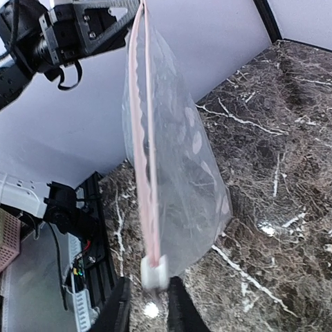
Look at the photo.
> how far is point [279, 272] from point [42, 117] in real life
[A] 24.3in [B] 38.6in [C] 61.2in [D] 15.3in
[A]
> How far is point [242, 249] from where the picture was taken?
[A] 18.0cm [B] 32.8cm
[B]
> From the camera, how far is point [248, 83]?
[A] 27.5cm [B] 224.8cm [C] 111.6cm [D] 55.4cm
[D]
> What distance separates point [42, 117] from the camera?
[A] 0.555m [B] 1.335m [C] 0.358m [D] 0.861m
[A]
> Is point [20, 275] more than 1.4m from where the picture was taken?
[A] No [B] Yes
[A]
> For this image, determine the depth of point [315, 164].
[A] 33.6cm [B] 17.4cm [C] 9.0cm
[A]
